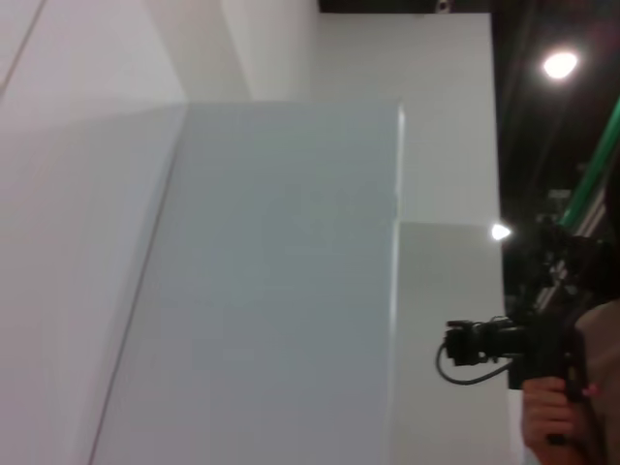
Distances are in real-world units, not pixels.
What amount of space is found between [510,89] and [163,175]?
12.330 ft

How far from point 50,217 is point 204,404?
310 millimetres

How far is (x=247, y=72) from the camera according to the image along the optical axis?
1.384 metres

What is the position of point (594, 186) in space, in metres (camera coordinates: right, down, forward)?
(1.630, -0.273, 3.341)

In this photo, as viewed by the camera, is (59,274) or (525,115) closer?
(59,274)

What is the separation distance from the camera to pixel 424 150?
2.127m

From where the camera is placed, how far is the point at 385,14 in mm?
2489

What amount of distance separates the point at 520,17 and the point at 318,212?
3371 millimetres

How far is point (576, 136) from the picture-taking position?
13.925ft

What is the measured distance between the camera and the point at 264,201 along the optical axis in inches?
35.45

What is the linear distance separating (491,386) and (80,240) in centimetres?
134.6

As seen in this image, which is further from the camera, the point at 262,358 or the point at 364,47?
the point at 364,47

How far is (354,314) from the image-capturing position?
0.808 m

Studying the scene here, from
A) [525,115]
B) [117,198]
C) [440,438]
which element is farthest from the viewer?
[525,115]

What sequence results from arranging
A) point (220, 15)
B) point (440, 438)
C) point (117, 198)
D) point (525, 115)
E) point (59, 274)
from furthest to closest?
point (525, 115) > point (440, 438) > point (220, 15) > point (117, 198) > point (59, 274)

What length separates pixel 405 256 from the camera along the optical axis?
1.920m

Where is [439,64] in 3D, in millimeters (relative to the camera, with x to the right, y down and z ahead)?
(528, -666, 2311)

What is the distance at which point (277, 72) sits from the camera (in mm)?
1688

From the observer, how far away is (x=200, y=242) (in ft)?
2.900

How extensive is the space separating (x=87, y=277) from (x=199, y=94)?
459mm

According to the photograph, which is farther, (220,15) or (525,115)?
(525,115)

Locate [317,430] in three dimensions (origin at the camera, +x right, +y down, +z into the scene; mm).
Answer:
(17, 247, 749)

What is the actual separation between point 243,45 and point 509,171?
393.3cm
